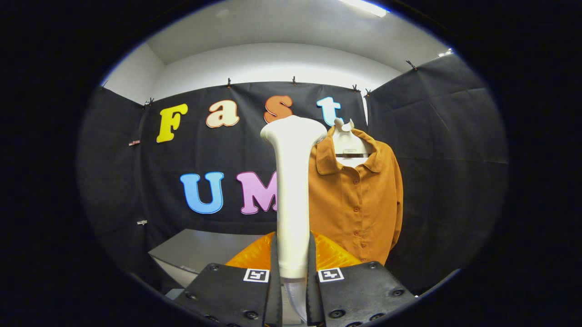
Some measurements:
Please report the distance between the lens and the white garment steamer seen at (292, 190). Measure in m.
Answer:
~0.135 m
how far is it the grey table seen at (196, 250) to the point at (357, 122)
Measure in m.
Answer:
~1.406 m
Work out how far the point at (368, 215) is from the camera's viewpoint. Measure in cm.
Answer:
~41.3 cm
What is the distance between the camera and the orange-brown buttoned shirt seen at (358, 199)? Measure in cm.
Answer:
~41.7 cm
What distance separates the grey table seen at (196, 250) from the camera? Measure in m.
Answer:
~0.383 m
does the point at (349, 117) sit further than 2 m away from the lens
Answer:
No
